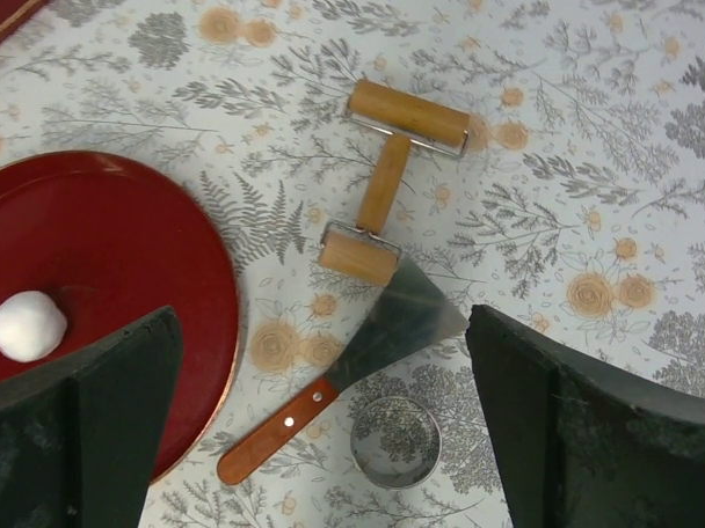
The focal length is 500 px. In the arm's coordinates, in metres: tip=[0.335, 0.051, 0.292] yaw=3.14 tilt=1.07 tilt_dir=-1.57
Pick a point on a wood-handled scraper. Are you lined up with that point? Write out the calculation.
Wood-handled scraper: at (341, 372)
Where the gripper would land if lowered straight down: (332, 342)
Gap right in the image ≈ 0.007 m
Gap up in the image ≈ -0.025 m
Image right, in the arm's axes = (cos(yaw), sin(yaw)) = (cos(3.14), sin(3.14)) = (-1.000, 0.002)
Image up, in the arm's axes = (-sin(yaw), cos(yaw)) = (-0.002, -1.000)
Move = gap right × image right + gap up × image up = 0.007 × (-1.000, 0.002) + (-0.025) × (-0.002, -1.000) = (-0.007, 0.025) m
New position = tip + move = (0.335, 0.051) + (-0.007, 0.025) = (0.328, 0.076) m
Distance to move = √((-0.007)² + 0.025²) = 0.026 m
Lined up (within 0.02 m)? 0.026 ≥ 0.02, so no
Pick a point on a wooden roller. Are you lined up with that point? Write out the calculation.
Wooden roller: at (387, 181)
Where the gripper would land if lowered straight down: (332, 342)
Gap right in the image ≈ 0.049 m
Gap up in the image ≈ 0.135 m
Image right, in the arm's axes = (cos(yaw), sin(yaw)) = (cos(3.14), sin(3.14)) = (-1.000, 0.002)
Image up, in the arm's axes = (-sin(yaw), cos(yaw)) = (-0.002, -1.000)
Move = gap right × image right + gap up × image up = 0.049 × (-1.000, 0.002) + 0.135 × (-0.002, -1.000) = (-0.049, -0.135) m
New position = tip + move = (0.335, 0.051) + (-0.049, -0.135) = (0.286, -0.084) m
Distance to move = √((-0.049)² + (-0.135)²) = 0.144 m
Lined up (within 0.02 m)? 0.144 ≥ 0.02, so no
